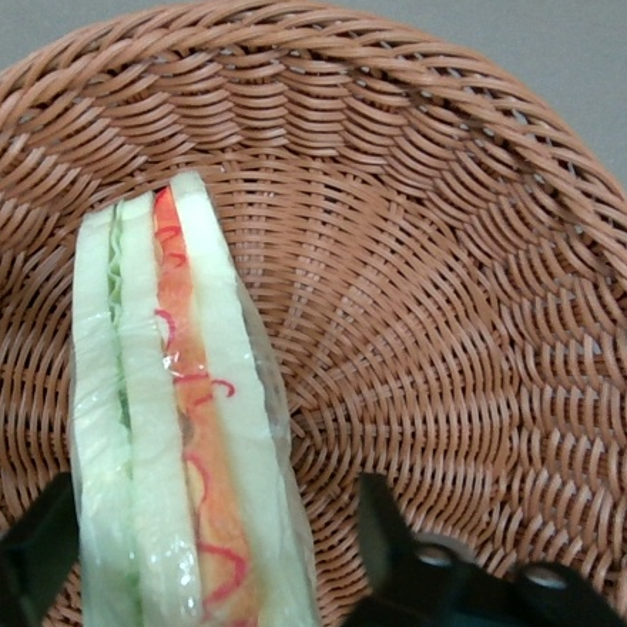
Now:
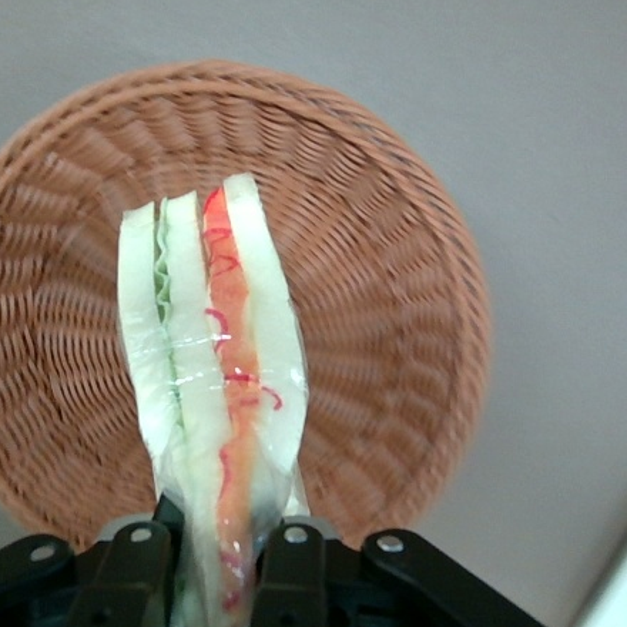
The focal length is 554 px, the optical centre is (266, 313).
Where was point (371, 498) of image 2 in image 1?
out of view
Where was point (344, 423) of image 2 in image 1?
hidden
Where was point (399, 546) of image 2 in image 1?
on the gripper
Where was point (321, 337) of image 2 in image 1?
[408, 429]
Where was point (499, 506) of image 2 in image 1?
out of view
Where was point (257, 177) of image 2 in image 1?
[330, 192]
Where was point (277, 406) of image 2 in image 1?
moved
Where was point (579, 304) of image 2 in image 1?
out of view
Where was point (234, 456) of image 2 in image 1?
moved
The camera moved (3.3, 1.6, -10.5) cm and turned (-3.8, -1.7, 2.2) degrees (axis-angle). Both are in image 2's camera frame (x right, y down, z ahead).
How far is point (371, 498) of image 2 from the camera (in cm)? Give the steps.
Match in image 1: out of view, so can't triangulate
Estimated depth ≈ 32.2 cm
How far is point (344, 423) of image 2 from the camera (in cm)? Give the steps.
Match in image 1: hidden, so can't triangulate
Estimated depth ≈ 34.1 cm
